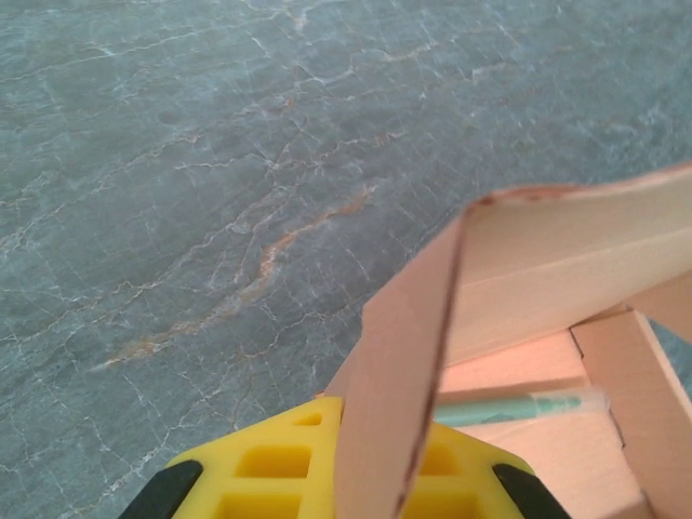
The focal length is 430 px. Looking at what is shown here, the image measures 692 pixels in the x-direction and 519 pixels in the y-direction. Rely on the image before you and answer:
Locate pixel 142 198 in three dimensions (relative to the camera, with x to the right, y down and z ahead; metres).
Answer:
(-0.114, -0.036, 0.243)

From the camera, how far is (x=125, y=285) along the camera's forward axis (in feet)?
0.723

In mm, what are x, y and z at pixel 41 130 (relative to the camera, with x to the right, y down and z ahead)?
(-180, -78, 253)

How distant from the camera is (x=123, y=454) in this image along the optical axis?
189 millimetres

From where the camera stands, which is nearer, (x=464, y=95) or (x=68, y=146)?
(x=68, y=146)

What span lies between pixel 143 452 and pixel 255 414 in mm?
52

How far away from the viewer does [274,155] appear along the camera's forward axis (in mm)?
267

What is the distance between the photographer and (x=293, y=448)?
7.0 centimetres

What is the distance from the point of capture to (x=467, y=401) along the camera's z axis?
20.7 cm

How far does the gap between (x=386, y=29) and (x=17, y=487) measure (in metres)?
0.358

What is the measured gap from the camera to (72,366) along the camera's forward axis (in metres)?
0.201

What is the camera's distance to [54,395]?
195 mm

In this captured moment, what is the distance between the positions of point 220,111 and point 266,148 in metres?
0.042

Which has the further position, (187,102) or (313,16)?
(313,16)

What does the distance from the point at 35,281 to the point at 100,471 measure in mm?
101

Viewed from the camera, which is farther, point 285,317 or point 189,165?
point 189,165

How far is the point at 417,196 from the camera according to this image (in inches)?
10.50

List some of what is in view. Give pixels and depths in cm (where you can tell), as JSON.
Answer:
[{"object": "desk", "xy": [216, 162], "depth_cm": 25.9}, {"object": "pale stick", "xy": [509, 409], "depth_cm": 20.4}, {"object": "paper box", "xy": [400, 369]}]
